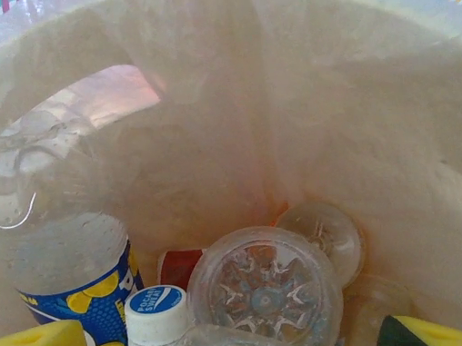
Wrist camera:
Would a right-to-left scan of this photo reach the blue-and-yellow labelled bottle located at (x=66, y=255) before the white-capped bottle located at (x=153, y=316)?
1. yes
2. no
2
If I want a cropped picture showing the white-capped bottle located at (x=153, y=316) without the blue-and-yellow labelled bottle located at (x=66, y=255), should I cut from the right or left side?
1. right
2. left
2
